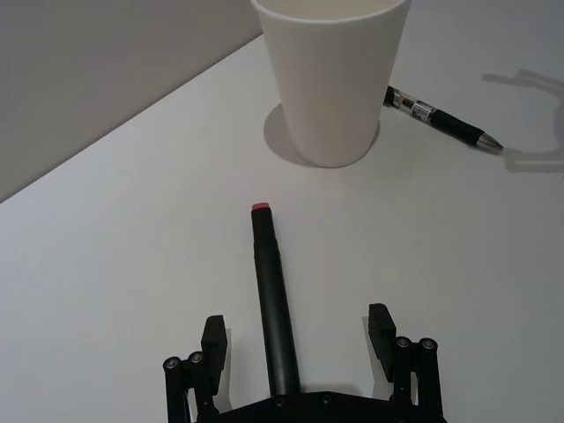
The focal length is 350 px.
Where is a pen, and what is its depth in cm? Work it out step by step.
Position in the image: (269, 282)
Endpoints: (259, 301), (286, 297)
Apparent size = sqrt((286 - 259)^2 + (301 - 297)^2) = 27 px
Physical size: about 1.4 cm
Distance = focal length * physical size / apparent size = 350 * 1.4 / 27 = 18.1 cm
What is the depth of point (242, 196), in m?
0.242
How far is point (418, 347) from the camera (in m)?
0.148
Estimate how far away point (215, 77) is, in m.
0.333
